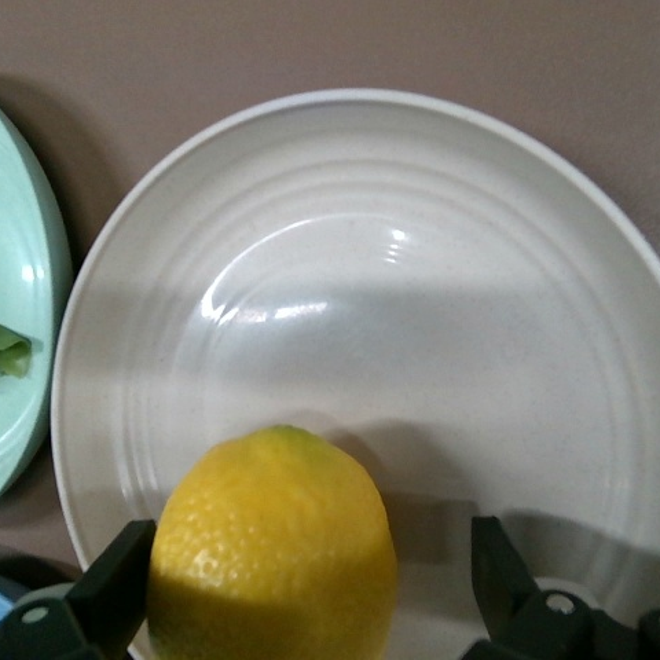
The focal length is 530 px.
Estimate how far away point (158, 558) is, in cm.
12.6
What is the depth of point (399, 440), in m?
0.16
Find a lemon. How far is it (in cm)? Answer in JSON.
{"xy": [274, 552], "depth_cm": 11.9}
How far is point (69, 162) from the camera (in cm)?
21.0
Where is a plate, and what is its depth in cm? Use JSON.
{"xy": [458, 345], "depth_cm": 15.4}
